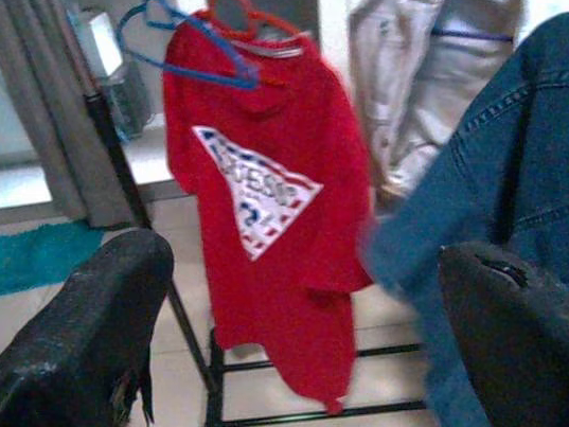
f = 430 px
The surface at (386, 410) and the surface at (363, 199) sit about 57 cm from each other.
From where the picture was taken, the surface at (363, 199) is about 48 cm away.
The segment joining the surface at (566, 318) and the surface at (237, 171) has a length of 57 cm.
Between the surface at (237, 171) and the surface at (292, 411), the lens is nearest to the surface at (237, 171).
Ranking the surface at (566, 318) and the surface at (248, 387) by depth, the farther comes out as the surface at (248, 387).
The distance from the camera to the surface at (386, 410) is 86 cm.
